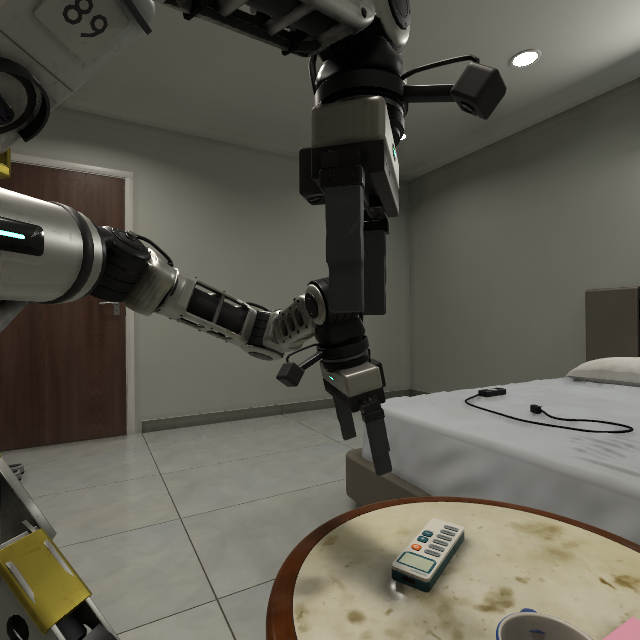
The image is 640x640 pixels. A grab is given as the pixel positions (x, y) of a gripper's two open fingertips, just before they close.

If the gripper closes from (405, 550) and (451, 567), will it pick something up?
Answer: Yes

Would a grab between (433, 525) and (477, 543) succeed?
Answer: No

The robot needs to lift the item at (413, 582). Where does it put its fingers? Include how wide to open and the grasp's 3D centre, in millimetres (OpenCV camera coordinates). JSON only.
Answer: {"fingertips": [[403, 547], [455, 569]], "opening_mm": 84, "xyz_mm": [161, 354, 596]}

